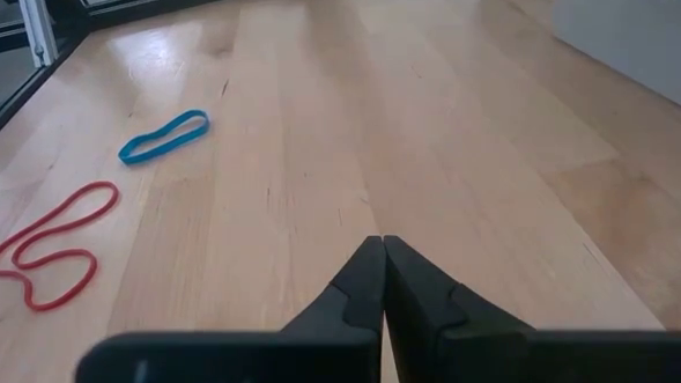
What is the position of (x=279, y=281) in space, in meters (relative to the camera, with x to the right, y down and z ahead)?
(-0.030, 0.044, 0.184)

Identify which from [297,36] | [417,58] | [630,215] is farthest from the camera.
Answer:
[297,36]

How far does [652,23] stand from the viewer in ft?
0.699

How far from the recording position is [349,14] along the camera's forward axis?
16.94 inches

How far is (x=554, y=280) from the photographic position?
0.158m

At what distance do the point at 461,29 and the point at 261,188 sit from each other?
9.84 inches

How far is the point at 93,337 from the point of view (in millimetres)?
181

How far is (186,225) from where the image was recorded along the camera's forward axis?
0.741ft

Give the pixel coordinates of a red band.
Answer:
(94, 264)

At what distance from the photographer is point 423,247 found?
0.601 ft

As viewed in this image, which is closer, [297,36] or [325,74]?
[325,74]

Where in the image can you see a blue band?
(164, 137)

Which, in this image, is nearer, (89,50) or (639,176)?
(639,176)

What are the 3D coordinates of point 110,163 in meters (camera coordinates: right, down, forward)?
(-0.177, -0.021, 0.292)

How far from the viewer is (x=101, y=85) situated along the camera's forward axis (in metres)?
0.414

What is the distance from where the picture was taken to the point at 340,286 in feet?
0.232

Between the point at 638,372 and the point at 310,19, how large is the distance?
470 millimetres

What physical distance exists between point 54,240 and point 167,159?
3.42 inches

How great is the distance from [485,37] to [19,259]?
38.4 cm
